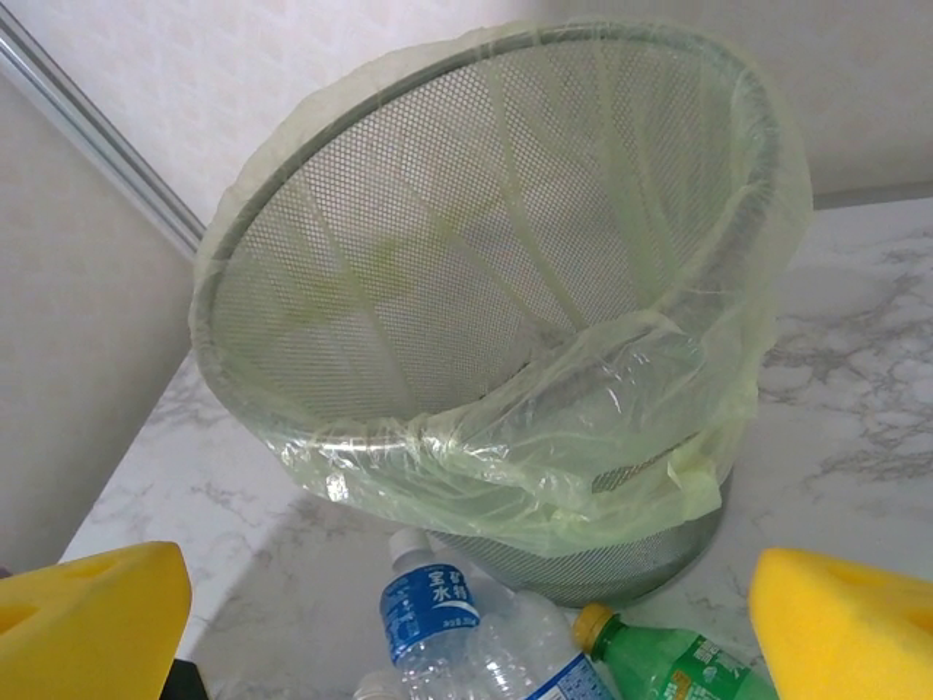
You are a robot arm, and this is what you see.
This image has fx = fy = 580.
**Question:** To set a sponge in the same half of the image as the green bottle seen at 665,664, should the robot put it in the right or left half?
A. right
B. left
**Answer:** A

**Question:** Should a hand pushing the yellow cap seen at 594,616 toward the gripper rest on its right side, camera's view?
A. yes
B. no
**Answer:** A

